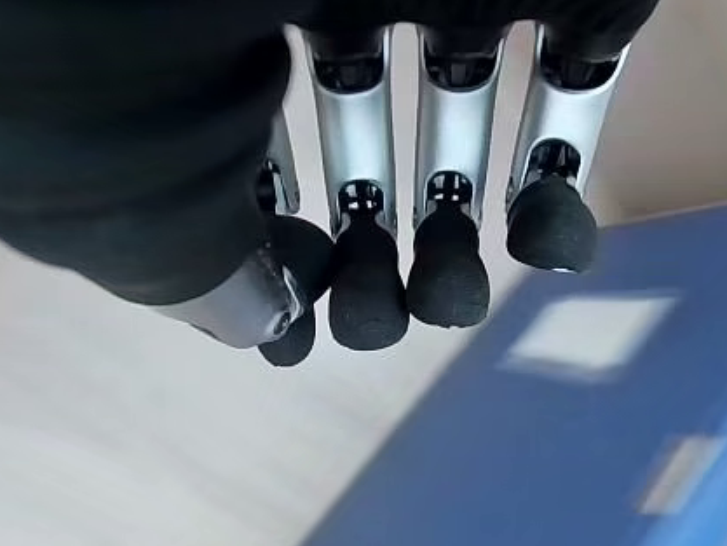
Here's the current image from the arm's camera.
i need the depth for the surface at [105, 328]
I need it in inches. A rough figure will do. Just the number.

13

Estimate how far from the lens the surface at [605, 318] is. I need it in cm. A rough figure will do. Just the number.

34

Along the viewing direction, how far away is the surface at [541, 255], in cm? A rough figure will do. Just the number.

12

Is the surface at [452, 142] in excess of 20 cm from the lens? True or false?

False

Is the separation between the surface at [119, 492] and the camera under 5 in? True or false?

False

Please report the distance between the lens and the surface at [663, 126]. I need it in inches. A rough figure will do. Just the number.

15

